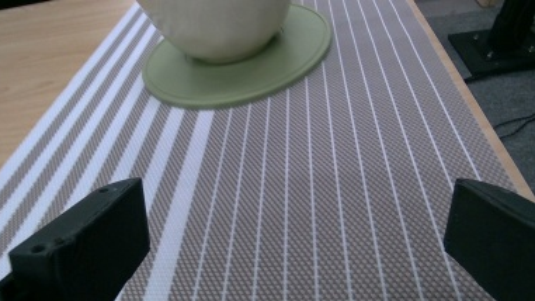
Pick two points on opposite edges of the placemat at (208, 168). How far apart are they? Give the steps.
Actual size ≈ 30.6 cm
Edges: (4, 168), (516, 168)
Apparent size = 516 - 4 = 512 px
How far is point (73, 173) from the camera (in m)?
0.194
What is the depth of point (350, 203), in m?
0.144
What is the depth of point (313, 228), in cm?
13.9
